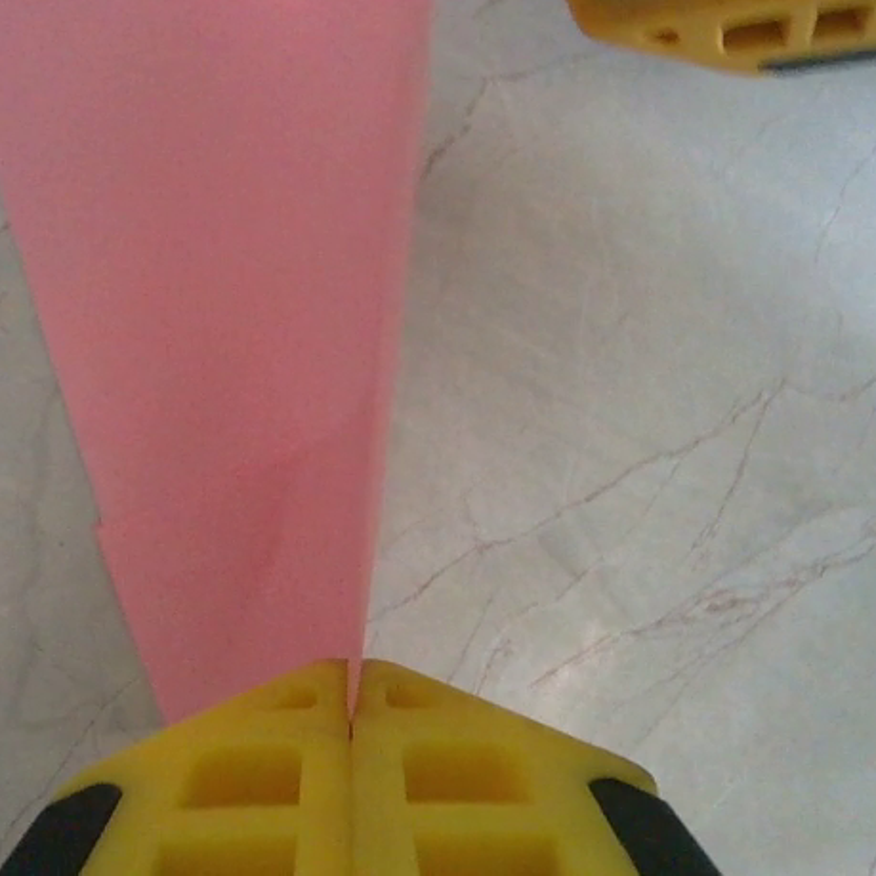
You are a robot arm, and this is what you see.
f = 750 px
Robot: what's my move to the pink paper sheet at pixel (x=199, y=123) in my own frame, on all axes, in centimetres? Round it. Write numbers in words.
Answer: Three centimetres to the left / six centimetres up / seven centimetres forward
